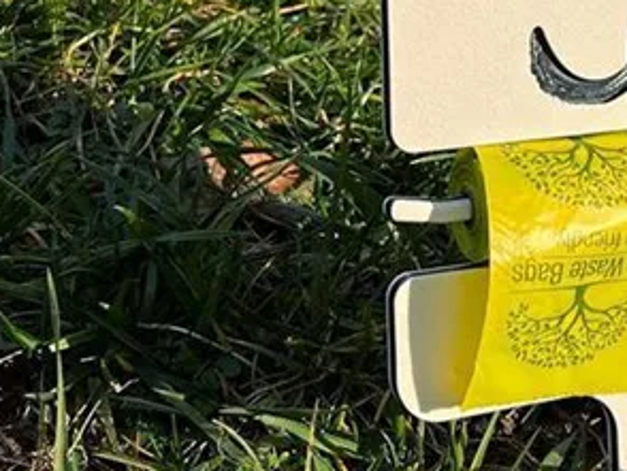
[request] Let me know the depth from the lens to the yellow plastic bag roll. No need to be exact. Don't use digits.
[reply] Sixty-three centimetres
